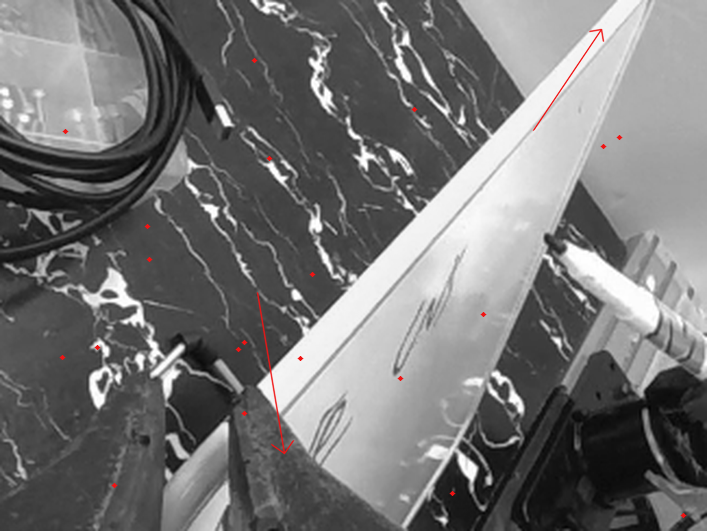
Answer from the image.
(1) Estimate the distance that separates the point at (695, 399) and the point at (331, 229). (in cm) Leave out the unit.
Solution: 33
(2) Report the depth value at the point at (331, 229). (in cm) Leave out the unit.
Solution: 59
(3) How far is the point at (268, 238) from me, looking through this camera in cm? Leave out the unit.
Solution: 54
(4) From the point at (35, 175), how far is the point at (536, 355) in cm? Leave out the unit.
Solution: 42
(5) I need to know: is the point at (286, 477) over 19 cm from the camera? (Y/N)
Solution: N
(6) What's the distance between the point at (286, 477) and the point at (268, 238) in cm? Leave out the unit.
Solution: 45
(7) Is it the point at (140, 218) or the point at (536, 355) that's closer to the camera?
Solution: point at (140, 218)
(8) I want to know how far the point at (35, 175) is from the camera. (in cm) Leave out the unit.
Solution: 38
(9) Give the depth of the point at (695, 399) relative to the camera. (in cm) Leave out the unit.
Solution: 28
